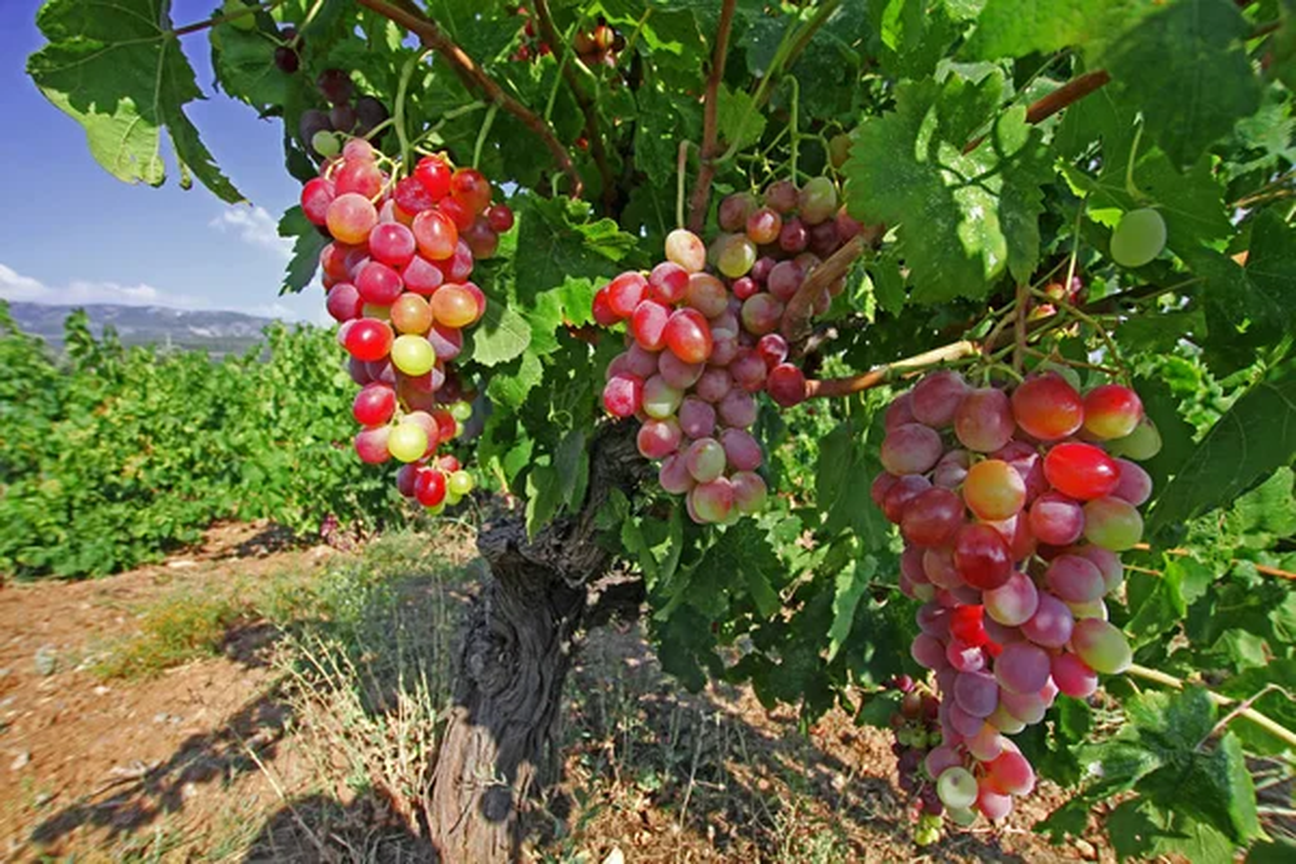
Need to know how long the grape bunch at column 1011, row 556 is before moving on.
Approximately 25.5 centimeters

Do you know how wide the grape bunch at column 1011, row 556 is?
Approximately 12.4 centimeters

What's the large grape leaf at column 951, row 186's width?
Approximately 11.8 centimeters

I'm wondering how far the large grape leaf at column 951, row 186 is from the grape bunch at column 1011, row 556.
Approximately 21.1 centimeters

